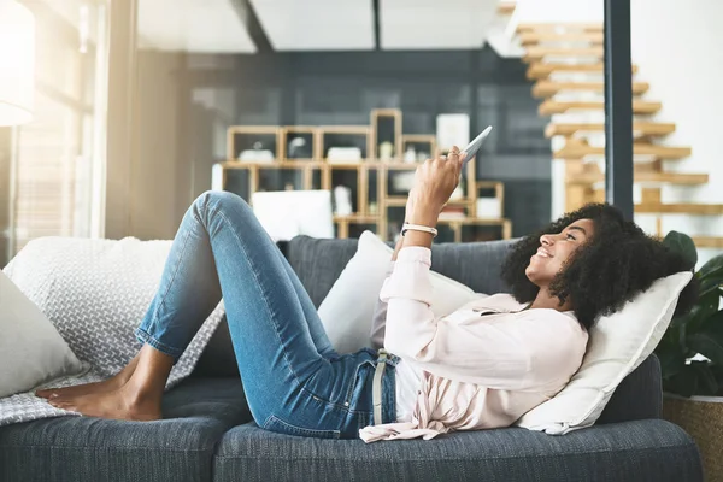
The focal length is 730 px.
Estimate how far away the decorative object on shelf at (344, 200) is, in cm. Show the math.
Endpoints: (341, 185), (344, 216)
Real size ≈ 17.9 cm
Apparent size = √((344 − 341)² + (216 − 185)²) = 31 px
Distance = focal length × real size / apparent size = 730 × 17.9 / 31 = 421.5 cm
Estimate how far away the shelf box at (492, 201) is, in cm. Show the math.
Endpoints: (489, 180), (489, 220)
Real size ≈ 21.9 cm
Apparent size = 220 − 180 = 40 px
Distance = focal length × real size / apparent size = 730 × 21.9 / 40 = 399.7 cm
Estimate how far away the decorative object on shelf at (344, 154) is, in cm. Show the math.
Endpoints: (326, 154), (361, 154)
Real size ≈ 20.2 cm
Apparent size = 361 − 326 = 35 px
Distance = focal length × real size / apparent size = 730 × 20.2 / 35 = 421.3 cm
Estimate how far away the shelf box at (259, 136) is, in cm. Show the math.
Endpoints: (226, 146), (281, 143)
Real size ≈ 30.7 cm
Apparent size = √((281 − 226)² + (146 − 143)²) = 55 px
Distance = focal length × real size / apparent size = 730 × 30.7 / 55 = 407.5 cm
